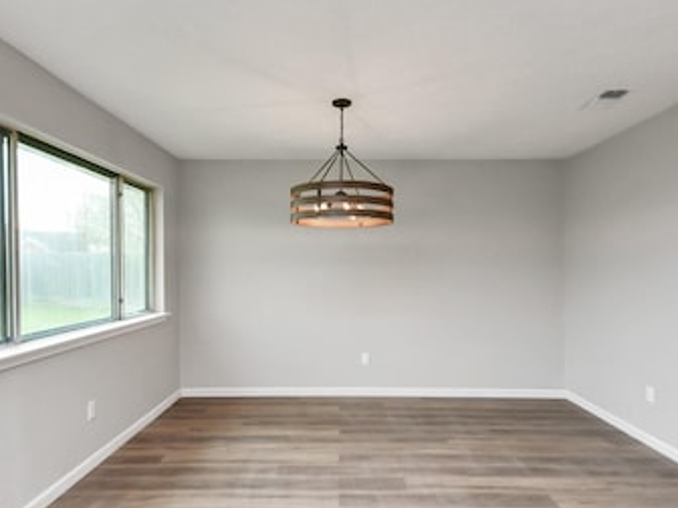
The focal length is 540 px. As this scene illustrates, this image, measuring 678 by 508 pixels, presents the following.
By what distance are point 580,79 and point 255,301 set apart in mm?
3730

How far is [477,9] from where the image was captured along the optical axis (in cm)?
239

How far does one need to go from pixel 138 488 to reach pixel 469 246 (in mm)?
3915

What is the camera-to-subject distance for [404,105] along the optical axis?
379 cm

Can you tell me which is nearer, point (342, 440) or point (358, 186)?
point (358, 186)

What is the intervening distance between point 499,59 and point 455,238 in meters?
2.94

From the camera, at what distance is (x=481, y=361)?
18.7ft

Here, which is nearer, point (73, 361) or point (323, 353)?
point (73, 361)

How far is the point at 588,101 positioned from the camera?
147 inches

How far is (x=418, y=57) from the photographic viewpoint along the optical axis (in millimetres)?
2928

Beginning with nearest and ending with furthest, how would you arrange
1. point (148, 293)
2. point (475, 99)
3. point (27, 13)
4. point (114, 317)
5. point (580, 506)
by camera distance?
point (27, 13) → point (580, 506) → point (475, 99) → point (114, 317) → point (148, 293)

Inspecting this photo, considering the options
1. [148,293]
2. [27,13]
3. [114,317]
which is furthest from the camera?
[148,293]

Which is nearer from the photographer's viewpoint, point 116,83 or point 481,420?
point 116,83

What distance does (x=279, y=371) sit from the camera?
5.70 m

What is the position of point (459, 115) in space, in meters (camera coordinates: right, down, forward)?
(0.91, -1.04, 4.07)

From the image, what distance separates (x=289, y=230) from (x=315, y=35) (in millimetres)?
3230

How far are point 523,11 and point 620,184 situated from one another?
2780mm

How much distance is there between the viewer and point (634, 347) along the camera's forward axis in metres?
4.39

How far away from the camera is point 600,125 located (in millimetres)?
4381

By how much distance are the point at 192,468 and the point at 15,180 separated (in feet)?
7.00

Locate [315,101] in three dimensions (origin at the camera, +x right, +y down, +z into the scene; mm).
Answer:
(-154, -1033, 3686)

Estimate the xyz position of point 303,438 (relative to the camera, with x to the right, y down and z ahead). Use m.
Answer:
(-0.28, 1.49, 4.30)

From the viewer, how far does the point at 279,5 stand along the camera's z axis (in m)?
2.34
